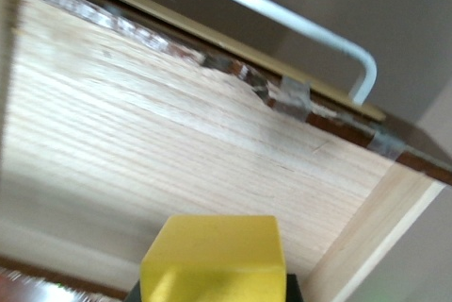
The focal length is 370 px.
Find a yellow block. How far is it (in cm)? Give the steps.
Position in the image: (215, 273)
Endpoints: (142, 300), (284, 300)
Size in the image = 284 - 142 = 142 px
Physical size: about 4.9 cm
Distance from the camera = focal length * physical size / size in the image = 370 * 4.9 / 142 = 12.8 cm
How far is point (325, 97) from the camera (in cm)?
23.0
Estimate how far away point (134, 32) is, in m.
0.180
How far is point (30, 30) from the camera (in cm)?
25.7
